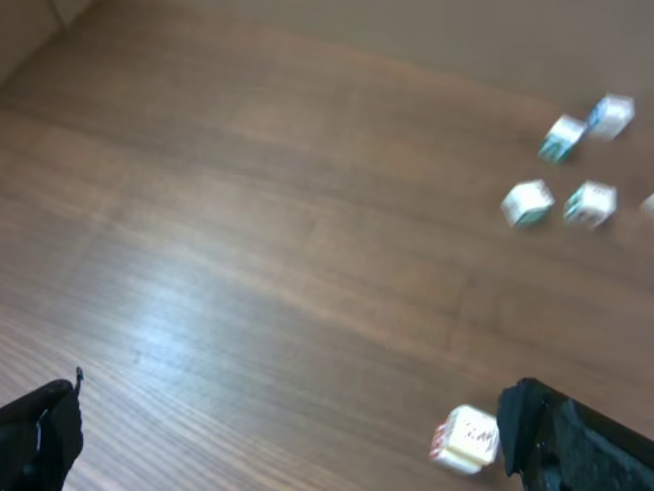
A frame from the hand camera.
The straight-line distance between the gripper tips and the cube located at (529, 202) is 43.0 centimetres.
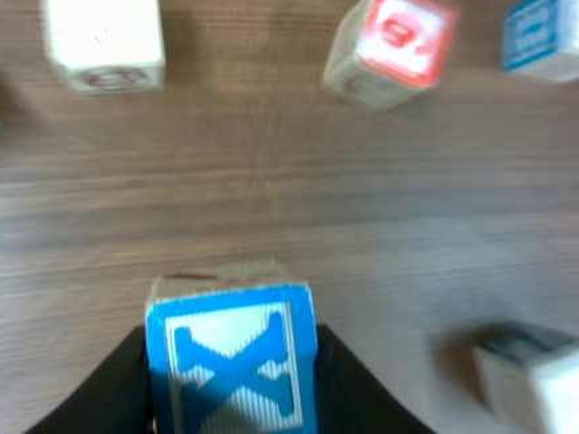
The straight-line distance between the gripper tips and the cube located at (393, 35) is 10.7 centimetres.
